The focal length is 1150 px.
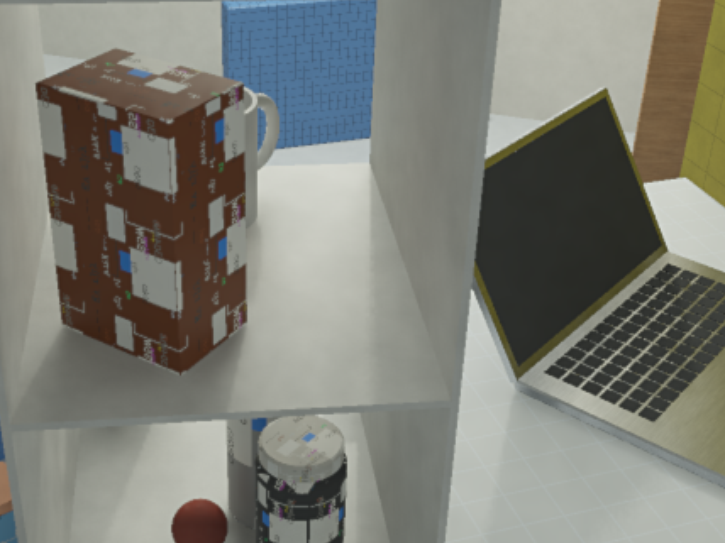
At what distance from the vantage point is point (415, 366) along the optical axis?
0.69 metres

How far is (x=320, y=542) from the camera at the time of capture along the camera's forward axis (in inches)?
31.65

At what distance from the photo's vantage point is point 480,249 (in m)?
1.06

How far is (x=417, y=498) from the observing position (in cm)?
77.4

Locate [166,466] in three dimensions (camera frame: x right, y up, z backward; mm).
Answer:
(-163, -162, -959)

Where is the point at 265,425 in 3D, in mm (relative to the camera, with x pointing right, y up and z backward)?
(-71, -112, -840)

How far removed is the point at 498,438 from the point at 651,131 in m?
1.28

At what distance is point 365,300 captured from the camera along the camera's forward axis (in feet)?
2.44

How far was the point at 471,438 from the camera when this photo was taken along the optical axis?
101.5cm

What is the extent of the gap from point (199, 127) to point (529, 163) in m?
0.58

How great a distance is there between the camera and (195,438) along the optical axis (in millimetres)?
990

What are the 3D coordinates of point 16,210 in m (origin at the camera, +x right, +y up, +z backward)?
(-0.204, 0.036, -0.674)

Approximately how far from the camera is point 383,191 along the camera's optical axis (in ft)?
2.81

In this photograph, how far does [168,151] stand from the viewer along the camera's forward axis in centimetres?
59.2

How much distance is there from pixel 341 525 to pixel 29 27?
1.326 feet
